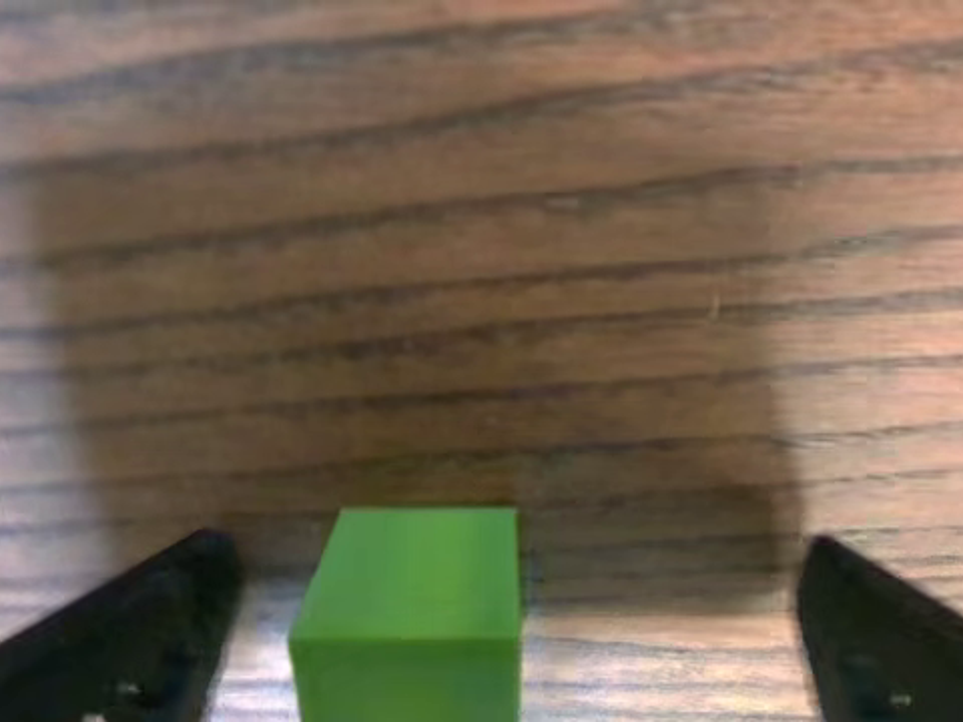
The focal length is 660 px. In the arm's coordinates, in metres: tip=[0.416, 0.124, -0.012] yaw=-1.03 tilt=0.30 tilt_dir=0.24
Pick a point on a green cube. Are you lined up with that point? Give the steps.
Green cube: pixel (408, 610)
Where the gripper would land: (516, 562)
Gap right in the image ≈ -0.012 m
Gap up in the image ≈ 0.009 m (as if seen from straight overhead; perspective puts the point's pixel below the landing spot)
Image right, in the arm's axes = (cos(yaw), sin(yaw)) = (cos(-1.03), sin(-1.03)) = (0.515, -0.857)
Image up, in the arm's axes = (-sin(yaw), cos(yaw)) = (0.857, 0.515)
Move = gap right * image right + gap up * image up = -0.012 * (0.515, -0.857) + 0.009 * (0.857, 0.515) = (0.002, 0.015) m
Target = tip + move = (0.416, 0.124) + (0.002, 0.015) = (0.418, 0.139) m
Distance to move = sqrt(0.002^2 + 0.015^2) = 0.015 m
Lined up (within 0.02 m)? 0.015 < 0.02, so yes
